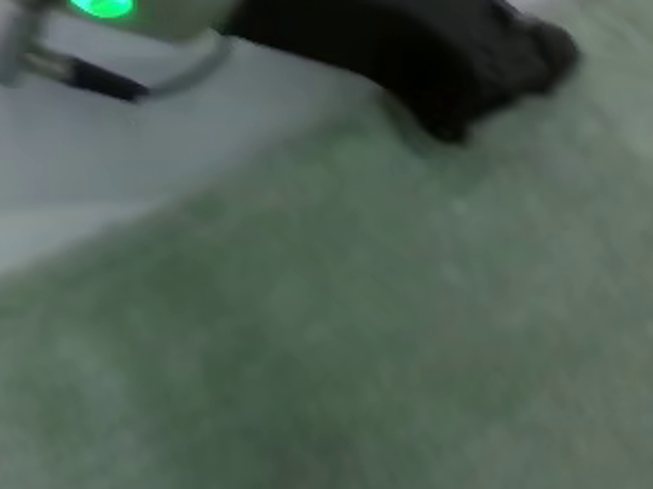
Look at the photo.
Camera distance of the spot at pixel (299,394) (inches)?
From the lens, the spot at pixel (299,394) is about 15.0 inches away.
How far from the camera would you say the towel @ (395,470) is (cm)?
The distance from the camera to the towel @ (395,470) is 37.0 centimeters.
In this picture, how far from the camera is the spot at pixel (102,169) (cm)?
From where the picture was taken, the spot at pixel (102,169) is about 42.1 centimeters away.
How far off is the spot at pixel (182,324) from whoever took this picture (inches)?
The spot at pixel (182,324) is at a depth of 15.3 inches.
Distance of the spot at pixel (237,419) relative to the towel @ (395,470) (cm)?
In the real scene, the towel @ (395,470) and the spot at pixel (237,419) are separated by 4.6 centimeters, point to point.
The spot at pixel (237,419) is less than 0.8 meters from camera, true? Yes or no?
Yes
